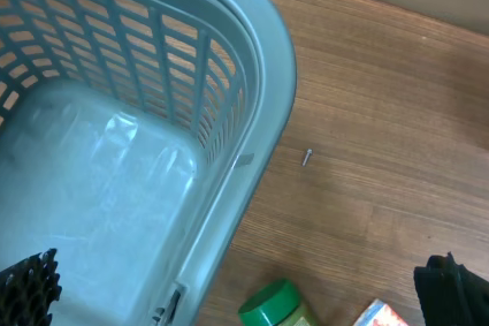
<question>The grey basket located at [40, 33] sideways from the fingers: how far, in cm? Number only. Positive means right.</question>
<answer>-18.2</answer>
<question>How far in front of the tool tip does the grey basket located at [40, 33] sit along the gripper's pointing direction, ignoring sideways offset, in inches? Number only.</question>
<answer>11.2</answer>
